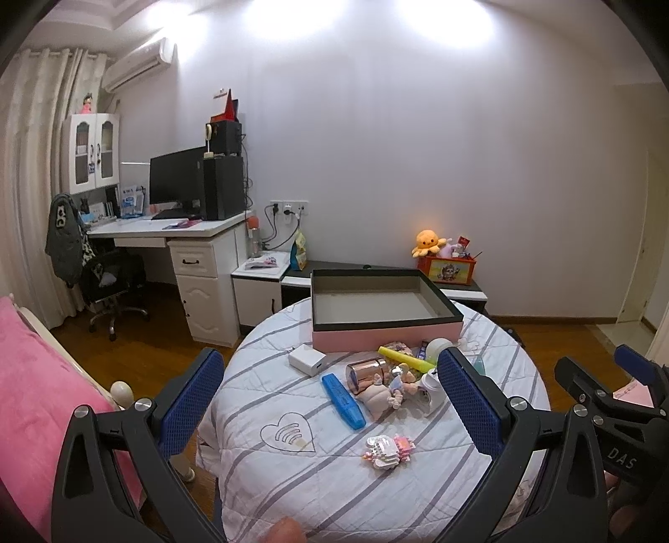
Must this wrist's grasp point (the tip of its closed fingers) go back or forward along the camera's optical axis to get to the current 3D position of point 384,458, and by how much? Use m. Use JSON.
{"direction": "forward", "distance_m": 0.095}

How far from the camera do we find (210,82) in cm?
133.0

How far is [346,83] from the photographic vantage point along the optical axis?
127.0cm

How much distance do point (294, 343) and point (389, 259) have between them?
1.316 m

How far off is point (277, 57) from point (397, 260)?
1623mm

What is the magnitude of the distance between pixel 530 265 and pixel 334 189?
1564 mm

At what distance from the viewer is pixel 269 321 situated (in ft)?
1.684

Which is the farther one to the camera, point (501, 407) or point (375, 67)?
point (375, 67)

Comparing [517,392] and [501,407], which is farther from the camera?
[517,392]

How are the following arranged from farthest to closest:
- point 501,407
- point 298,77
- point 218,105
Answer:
point 298,77
point 218,105
point 501,407

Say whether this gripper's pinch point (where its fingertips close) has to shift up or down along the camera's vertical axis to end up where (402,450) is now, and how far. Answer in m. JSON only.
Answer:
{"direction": "down", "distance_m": 0.167}

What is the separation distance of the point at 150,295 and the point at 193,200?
107.6cm

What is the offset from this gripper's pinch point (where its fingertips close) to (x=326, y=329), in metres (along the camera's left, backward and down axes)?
(0.003, -0.286, 0.055)

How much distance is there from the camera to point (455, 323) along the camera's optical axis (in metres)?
0.436

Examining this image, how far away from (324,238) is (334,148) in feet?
1.923

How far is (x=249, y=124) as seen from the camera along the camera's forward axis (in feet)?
4.706

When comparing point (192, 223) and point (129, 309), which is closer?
point (192, 223)

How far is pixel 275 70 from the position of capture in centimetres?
127.5

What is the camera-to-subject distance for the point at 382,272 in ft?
2.103

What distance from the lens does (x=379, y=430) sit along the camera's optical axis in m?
0.285

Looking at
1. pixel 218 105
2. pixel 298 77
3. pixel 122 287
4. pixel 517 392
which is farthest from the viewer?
pixel 122 287

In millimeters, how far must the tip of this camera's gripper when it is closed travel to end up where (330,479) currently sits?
210

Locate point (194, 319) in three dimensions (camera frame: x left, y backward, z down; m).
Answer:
(0.816, -1.409, 0.272)

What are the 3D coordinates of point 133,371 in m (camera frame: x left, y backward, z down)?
(1.161, -1.127, 0.579)

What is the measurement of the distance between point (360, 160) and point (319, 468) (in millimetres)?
1539

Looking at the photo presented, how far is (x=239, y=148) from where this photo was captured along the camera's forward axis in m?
1.402

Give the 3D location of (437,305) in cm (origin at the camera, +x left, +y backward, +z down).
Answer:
(-24.6, -54.0, 6.8)
